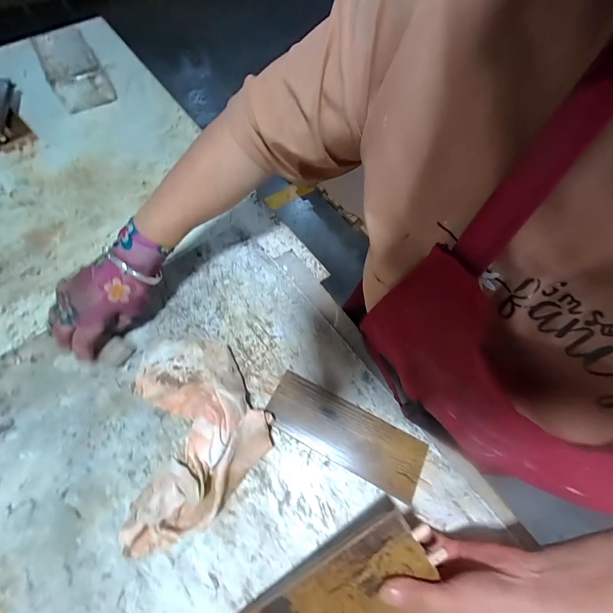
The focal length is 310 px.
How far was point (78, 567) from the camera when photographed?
0.32 metres

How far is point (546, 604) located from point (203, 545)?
0.30 m

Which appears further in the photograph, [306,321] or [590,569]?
[306,321]

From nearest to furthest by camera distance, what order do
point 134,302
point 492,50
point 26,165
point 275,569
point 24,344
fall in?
point 492,50
point 275,569
point 134,302
point 24,344
point 26,165

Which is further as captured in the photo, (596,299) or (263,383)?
(263,383)

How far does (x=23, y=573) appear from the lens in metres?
0.32

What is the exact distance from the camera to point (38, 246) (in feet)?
1.70

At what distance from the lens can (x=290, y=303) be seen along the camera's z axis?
0.44m

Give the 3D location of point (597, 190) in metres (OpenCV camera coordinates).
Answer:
(0.138, -0.055, 0.139)

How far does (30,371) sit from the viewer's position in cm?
40.9

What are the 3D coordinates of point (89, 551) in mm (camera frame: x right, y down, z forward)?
(-219, 247, 328)

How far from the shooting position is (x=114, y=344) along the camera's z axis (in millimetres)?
402

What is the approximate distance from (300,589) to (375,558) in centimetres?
7.3

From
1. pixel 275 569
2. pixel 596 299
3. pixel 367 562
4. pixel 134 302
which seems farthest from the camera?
pixel 134 302

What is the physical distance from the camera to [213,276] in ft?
1.53

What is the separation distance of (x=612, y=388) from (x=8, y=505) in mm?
542

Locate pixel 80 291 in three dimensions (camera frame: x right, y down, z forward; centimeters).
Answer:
(-25.5, -1.7, 35.4)

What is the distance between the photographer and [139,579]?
0.32 metres

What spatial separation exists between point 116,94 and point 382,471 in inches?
35.83

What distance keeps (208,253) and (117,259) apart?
0.514 ft

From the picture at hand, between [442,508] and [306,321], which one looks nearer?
[442,508]

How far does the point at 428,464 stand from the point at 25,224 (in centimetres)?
73.0

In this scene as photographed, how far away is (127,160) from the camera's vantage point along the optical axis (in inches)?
23.38
